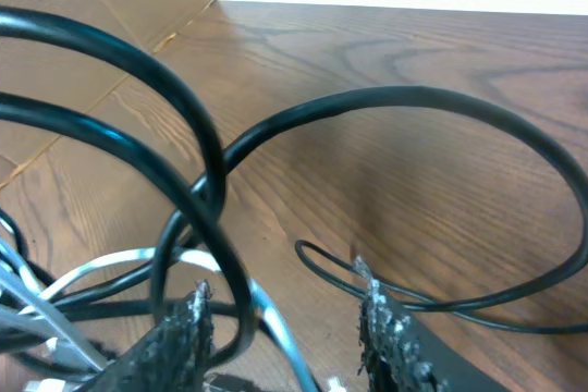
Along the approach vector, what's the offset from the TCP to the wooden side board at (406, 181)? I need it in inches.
8.8in.
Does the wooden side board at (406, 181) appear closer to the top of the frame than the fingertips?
Yes.
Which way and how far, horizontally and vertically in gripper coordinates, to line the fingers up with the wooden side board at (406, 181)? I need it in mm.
116mm right and 50mm down.
